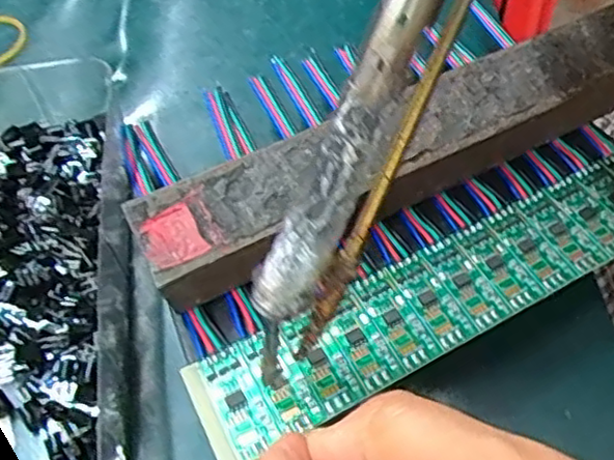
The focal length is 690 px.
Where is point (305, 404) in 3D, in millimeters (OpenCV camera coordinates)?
(0, 46, 186)

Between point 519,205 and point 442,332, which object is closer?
point 442,332

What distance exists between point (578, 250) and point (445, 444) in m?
0.091

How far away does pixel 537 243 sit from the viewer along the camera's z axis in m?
0.207

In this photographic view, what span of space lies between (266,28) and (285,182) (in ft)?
0.388

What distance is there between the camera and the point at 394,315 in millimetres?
198

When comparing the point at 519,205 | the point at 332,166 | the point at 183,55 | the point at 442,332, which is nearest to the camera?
the point at 332,166

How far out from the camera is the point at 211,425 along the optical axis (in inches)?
7.30

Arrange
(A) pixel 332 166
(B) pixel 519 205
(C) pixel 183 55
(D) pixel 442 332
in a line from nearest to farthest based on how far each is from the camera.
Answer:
(A) pixel 332 166, (D) pixel 442 332, (B) pixel 519 205, (C) pixel 183 55

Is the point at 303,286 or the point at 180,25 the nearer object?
the point at 303,286

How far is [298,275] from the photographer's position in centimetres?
16.0

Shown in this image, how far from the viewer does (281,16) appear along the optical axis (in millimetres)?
296

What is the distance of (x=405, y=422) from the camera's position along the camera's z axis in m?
0.149

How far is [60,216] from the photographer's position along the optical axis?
0.769ft

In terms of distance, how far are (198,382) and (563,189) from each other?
128mm

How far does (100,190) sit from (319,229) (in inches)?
4.36

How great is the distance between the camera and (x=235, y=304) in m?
0.204

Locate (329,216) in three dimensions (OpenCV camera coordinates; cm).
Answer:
(0.5, -0.3, 15.6)

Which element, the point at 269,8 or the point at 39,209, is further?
the point at 269,8

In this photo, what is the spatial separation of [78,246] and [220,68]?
3.76 inches

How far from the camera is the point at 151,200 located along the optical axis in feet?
0.663

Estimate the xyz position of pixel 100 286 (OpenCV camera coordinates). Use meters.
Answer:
(-0.062, 0.017, 0.217)

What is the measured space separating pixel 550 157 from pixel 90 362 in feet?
0.517
